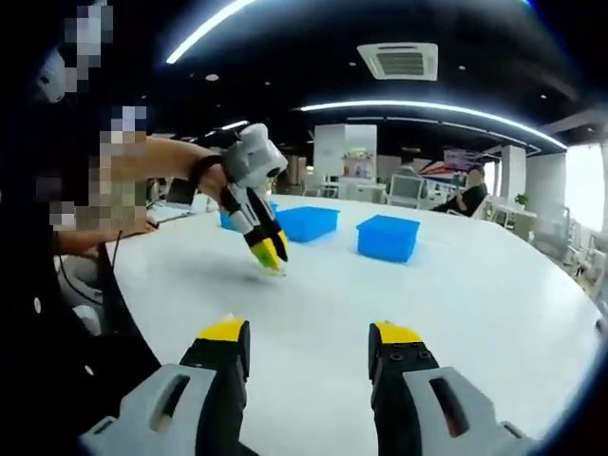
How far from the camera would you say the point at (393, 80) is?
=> 2.3 m.
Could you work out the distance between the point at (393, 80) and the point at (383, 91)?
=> 0.4 m.
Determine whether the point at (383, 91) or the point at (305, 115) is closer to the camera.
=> The point at (383, 91).
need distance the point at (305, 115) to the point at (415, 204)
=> 3.3 m.
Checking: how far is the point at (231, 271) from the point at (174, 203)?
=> 0.8 m.
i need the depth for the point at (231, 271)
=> 0.3 m.
